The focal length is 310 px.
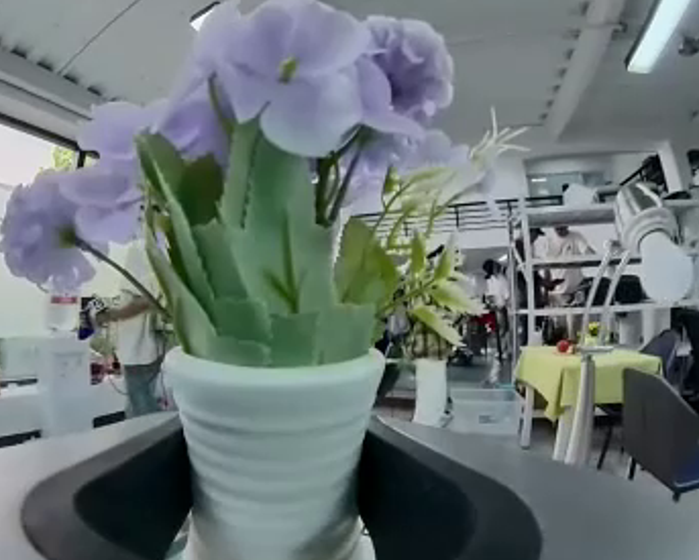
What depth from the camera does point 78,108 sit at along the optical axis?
1663mm

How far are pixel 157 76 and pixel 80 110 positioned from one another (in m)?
0.725

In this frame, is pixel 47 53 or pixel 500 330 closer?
pixel 47 53

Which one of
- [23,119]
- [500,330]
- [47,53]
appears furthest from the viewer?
[500,330]

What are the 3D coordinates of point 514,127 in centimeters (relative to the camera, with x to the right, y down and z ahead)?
(176.5, -154.6, 294.3)

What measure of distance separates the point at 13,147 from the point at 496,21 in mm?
3753

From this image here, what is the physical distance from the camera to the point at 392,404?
2.927 metres

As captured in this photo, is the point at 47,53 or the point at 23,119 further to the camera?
the point at 23,119

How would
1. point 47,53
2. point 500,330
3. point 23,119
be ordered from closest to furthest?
point 47,53 < point 23,119 < point 500,330

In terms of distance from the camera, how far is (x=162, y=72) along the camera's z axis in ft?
5.838

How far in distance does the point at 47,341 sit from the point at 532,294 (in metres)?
3.608

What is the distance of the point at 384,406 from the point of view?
2.899 m

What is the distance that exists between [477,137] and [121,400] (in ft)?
14.314

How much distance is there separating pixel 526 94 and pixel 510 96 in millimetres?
150

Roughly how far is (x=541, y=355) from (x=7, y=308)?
394.9 centimetres

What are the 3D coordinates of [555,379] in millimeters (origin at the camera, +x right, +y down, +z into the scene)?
(1128, 530, 1552)

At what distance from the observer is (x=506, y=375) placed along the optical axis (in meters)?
3.473

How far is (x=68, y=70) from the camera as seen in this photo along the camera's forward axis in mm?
1430

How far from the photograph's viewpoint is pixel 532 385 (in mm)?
1892

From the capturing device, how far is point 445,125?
115.52 inches

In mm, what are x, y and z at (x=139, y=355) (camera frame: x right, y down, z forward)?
(-998, 379, 1248)

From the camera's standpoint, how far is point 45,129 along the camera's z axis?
1.639 metres

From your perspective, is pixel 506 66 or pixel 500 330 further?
pixel 500 330
